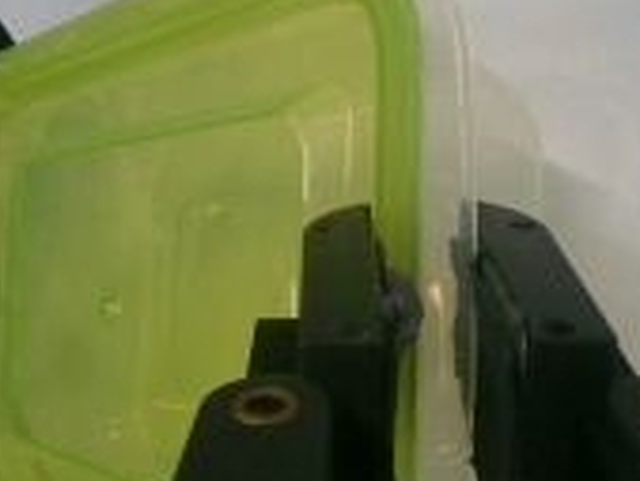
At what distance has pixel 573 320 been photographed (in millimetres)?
78

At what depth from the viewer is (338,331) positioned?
0.080 m

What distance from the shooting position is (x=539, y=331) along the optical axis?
76 mm

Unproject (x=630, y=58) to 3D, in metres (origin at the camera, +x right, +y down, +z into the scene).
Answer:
(0.060, -0.035, 0.155)

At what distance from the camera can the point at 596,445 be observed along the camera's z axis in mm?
72

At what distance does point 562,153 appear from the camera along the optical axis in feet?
0.526

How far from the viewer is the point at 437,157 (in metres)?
0.104

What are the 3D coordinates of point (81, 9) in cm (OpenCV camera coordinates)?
(-9.9, -9.6, 34.4)

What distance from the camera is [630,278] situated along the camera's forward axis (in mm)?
143

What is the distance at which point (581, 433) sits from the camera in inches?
2.94

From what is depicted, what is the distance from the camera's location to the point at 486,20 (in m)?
0.184

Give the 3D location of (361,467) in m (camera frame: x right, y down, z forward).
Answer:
(0.004, 0.022, 0.079)
